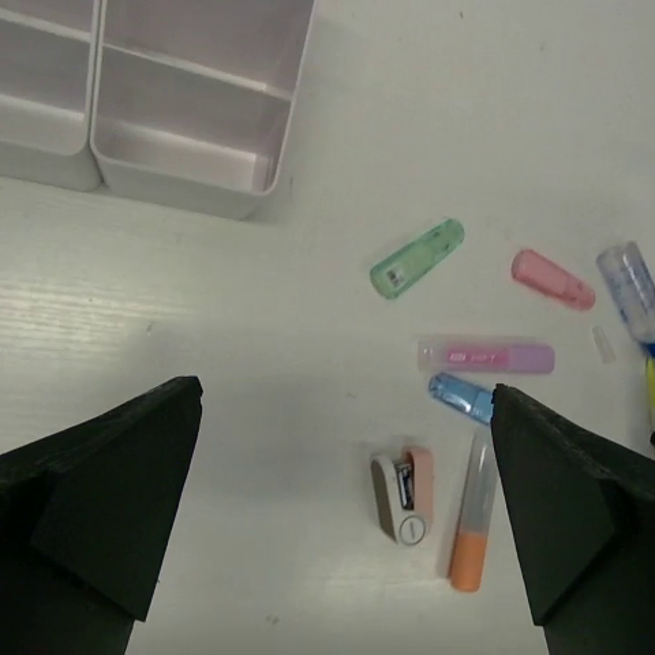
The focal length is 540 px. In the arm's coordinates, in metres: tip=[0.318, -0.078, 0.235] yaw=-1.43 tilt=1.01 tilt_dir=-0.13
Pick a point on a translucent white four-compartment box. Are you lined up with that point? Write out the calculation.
Translucent white four-compartment box: pixel (11, 62)
Going straight down, the gripper lands at: (224, 380)
Offset right in the image ≈ -0.118 m
Offset up in the image ≈ 0.159 m
Image right, in the arm's axes = (cos(yaw), sin(yaw)) = (cos(-1.43), sin(-1.43)) = (0.140, -0.990)
Image up, in the arm's axes = (-sin(yaw), cos(yaw)) = (0.990, 0.140)
Move = offset right · image right + offset up · image up = -0.118 · (0.140, -0.990) + 0.159 · (0.990, 0.140) = (0.141, 0.139) m
Target = tip + move = (0.318, -0.078) + (0.141, 0.139) = (0.459, 0.061) m
Length of the move = √(0.141² + 0.139²) = 0.198 m
Lined up (within 0.02 m)? 0.198 ≥ 0.02, so no
